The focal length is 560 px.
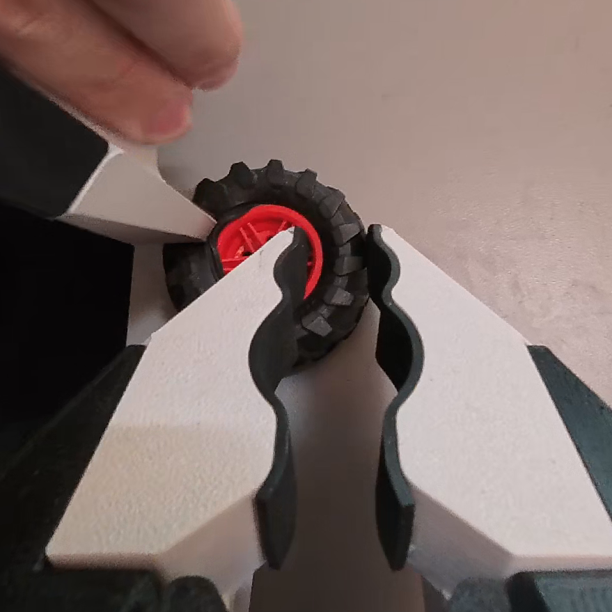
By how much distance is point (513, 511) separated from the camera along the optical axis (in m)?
0.067

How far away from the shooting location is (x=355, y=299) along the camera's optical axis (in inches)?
5.78

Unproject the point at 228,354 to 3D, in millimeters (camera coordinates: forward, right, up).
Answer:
(93, -12, -8)

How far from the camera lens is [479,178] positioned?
0.559 feet

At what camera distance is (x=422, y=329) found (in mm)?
97

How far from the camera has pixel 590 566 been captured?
0.204 ft

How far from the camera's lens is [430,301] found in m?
0.104

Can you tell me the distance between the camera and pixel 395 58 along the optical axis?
181 millimetres

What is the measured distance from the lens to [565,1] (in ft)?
0.592

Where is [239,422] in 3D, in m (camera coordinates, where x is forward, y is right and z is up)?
(0.081, -0.009, -0.016)

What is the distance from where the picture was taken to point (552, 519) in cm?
6.6

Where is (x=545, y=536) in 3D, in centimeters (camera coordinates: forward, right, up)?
(6.5, 2.8, -2.7)
